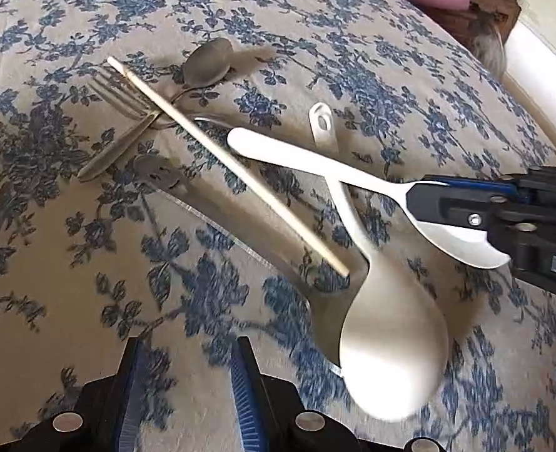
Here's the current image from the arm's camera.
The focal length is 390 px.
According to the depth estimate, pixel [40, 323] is 13.3 centimeters from the camera.
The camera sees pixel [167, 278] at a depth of 15.9 centimeters.
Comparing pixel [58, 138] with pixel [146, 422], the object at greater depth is pixel [58, 138].
